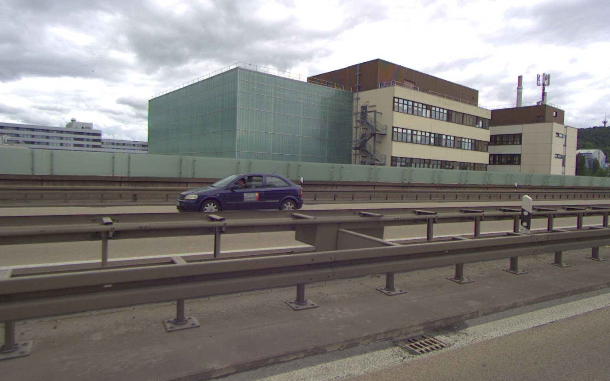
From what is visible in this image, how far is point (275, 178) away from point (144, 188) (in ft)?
22.9

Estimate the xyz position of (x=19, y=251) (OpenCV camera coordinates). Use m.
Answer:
(-4.32, 0.88, 5.74)

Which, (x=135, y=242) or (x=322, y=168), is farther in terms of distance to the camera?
(x=322, y=168)

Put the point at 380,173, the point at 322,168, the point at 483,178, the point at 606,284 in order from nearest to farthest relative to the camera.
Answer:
the point at 606,284 → the point at 322,168 → the point at 380,173 → the point at 483,178

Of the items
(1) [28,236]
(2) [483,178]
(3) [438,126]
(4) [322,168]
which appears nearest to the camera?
(1) [28,236]

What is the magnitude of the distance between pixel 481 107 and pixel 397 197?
60137 mm

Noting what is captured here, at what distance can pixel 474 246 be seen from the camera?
5380 mm

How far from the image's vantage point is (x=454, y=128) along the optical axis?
6873 cm

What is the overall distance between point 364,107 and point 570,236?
5610 centimetres

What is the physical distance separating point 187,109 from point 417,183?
4376cm

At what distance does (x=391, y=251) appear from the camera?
15.0ft

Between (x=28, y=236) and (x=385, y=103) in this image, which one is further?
(x=385, y=103)

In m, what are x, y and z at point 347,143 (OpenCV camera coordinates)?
(6.93, -7.38, 62.96)

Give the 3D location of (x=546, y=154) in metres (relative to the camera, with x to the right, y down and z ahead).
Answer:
(47.46, -6.88, 77.13)

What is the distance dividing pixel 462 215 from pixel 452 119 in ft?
213

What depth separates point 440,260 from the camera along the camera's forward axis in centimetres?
499

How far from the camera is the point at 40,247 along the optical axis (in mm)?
6133

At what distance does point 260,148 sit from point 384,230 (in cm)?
4371

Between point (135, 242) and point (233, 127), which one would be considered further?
point (233, 127)

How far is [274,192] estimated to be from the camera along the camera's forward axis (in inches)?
486

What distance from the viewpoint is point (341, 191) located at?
23783mm

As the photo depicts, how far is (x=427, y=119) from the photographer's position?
6310 centimetres

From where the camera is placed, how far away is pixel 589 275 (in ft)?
20.2
